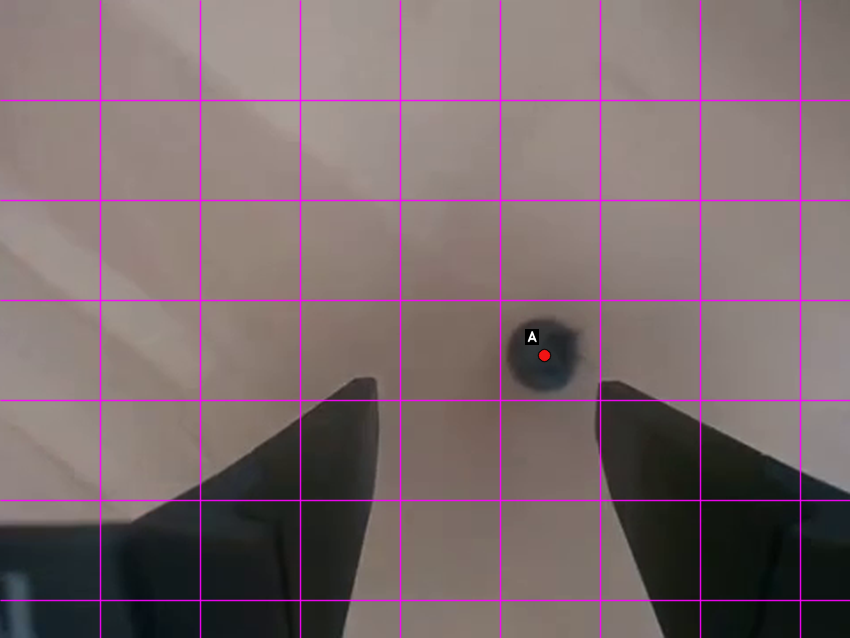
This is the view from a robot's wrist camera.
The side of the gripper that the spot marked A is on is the right.
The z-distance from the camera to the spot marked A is 12.2 cm.
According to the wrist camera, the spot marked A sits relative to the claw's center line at 0.6 cm up.
